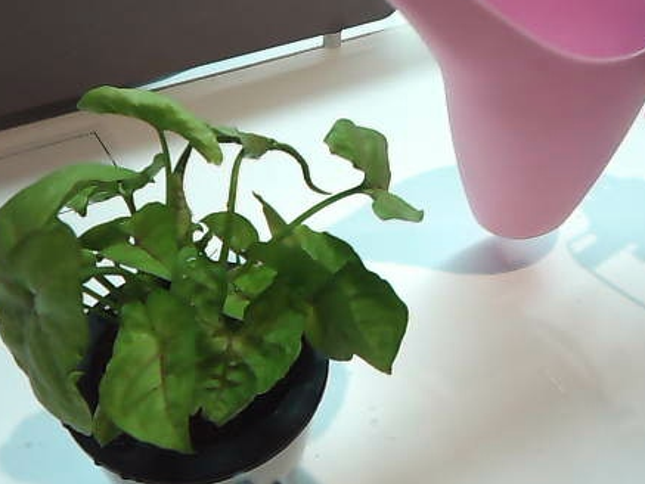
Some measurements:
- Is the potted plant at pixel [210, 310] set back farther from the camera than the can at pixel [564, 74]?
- No.
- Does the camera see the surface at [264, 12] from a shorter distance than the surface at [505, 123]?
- No.
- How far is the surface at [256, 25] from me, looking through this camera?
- ~29.6 inches.
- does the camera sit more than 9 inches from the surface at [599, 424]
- Yes.
